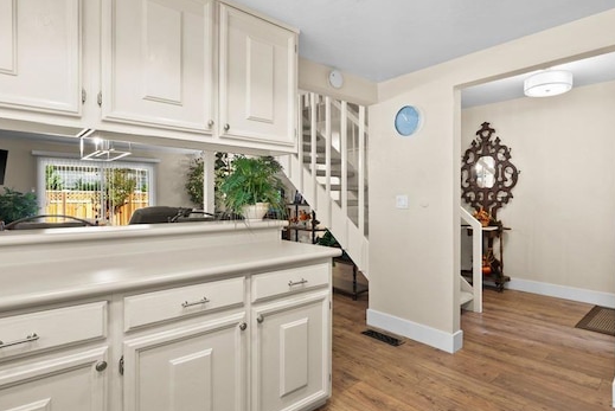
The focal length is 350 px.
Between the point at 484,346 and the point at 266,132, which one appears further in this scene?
the point at 484,346

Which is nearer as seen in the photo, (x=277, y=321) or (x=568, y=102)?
(x=277, y=321)

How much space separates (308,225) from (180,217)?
250cm

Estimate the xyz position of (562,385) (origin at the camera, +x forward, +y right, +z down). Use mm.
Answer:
(2186, 1661, 1170)

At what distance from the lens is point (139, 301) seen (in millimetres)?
1384

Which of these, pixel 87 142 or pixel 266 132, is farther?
pixel 87 142

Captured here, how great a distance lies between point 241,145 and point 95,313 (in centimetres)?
108

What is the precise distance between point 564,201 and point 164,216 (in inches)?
179

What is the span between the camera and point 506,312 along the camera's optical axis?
356 cm

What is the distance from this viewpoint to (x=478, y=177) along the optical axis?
4.70m

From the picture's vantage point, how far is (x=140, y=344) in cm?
140

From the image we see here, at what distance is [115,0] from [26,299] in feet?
4.16

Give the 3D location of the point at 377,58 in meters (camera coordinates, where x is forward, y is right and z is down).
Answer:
(2.63, 0.55, -1.14)

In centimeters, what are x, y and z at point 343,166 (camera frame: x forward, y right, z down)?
(379, 40, -43)

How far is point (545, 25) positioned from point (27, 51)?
2.67 meters

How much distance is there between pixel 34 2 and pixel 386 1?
62.8 inches

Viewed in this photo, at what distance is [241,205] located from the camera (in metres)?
2.17

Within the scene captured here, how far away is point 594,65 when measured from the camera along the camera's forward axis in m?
3.05

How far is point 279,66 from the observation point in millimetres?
2104

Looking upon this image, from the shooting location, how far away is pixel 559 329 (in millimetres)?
3054

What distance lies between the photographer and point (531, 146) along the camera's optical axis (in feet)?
13.6

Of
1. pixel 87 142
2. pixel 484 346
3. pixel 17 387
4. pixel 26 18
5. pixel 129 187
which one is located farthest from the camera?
pixel 129 187

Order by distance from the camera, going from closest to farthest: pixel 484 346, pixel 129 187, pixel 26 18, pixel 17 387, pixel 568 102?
pixel 17 387
pixel 26 18
pixel 484 346
pixel 568 102
pixel 129 187
